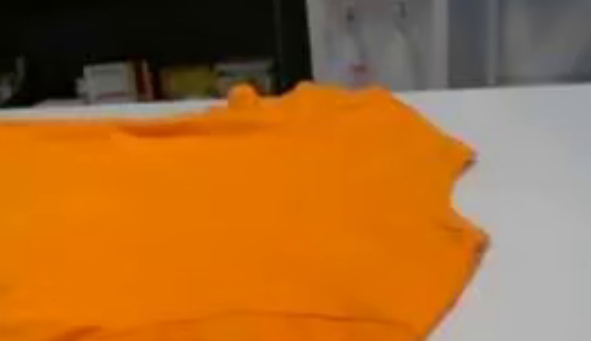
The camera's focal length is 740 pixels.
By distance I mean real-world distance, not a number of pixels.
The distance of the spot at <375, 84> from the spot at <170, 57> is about 67.2 cm.
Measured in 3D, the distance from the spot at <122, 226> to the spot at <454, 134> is 29.8 cm.
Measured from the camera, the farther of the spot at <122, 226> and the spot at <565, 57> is the spot at <565, 57>.
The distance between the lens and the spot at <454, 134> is 65.4 cm.
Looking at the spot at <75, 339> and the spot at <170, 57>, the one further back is the spot at <170, 57>.
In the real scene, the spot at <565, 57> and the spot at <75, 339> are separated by 180.3 cm, point to point.
